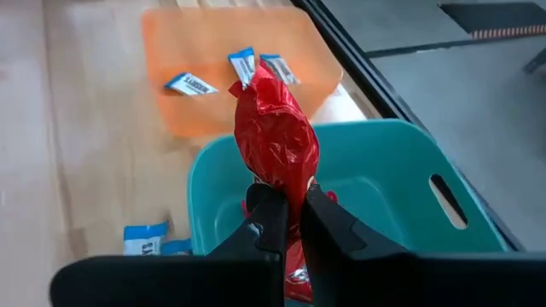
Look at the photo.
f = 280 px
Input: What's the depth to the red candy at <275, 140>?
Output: I'd estimate 0.096 meters.
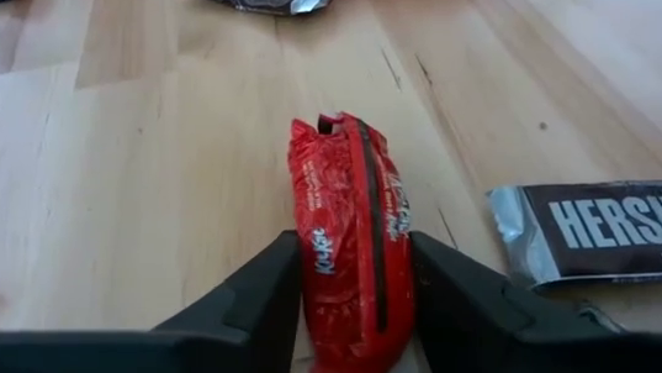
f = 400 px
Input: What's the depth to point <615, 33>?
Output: I'd estimate 0.168 meters.
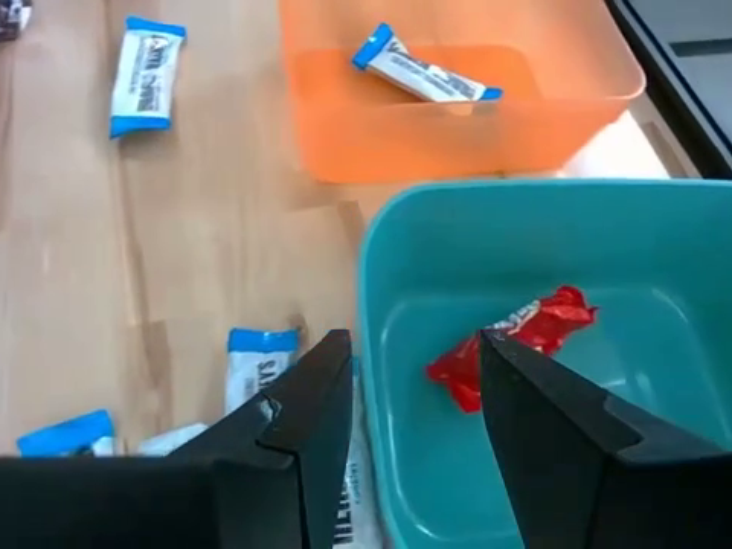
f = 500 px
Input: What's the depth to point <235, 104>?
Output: I'd estimate 0.302 meters.
